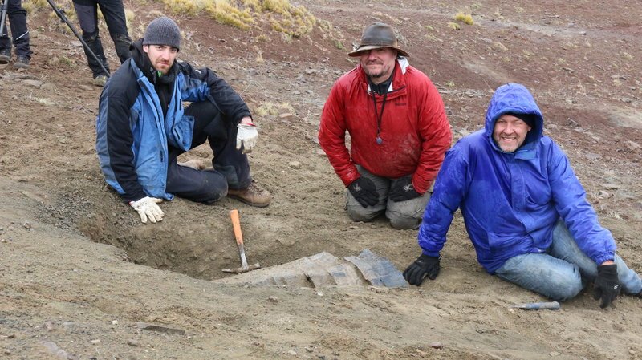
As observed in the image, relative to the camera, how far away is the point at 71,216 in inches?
205

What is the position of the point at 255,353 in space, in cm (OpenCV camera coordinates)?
(-28, 74, 302)

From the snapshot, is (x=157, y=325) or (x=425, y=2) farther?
(x=425, y=2)

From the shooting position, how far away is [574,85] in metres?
14.2

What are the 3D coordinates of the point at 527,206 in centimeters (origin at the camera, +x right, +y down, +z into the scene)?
(135, 17, 466)

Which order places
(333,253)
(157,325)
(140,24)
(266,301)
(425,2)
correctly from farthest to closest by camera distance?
(425,2) → (140,24) → (333,253) → (266,301) → (157,325)

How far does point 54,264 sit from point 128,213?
1502 millimetres

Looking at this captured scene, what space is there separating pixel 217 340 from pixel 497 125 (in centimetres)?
234

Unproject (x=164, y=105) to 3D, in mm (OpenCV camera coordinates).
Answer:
(-1200, -574, 5477)

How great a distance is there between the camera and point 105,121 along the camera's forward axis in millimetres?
5191

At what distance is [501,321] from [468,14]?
1669cm

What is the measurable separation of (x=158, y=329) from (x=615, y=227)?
4701 mm

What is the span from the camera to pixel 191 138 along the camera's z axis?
19.2ft

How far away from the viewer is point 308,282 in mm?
4699

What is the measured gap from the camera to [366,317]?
3898mm

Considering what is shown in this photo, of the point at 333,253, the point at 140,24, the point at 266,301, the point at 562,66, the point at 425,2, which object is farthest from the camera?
the point at 425,2

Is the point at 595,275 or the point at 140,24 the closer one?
the point at 595,275

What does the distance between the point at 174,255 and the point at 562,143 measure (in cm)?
642

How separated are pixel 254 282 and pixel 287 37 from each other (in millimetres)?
8896

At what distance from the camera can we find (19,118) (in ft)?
22.2

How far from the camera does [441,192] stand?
188 inches

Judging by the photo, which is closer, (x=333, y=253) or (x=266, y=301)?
(x=266, y=301)

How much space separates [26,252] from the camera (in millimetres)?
4102
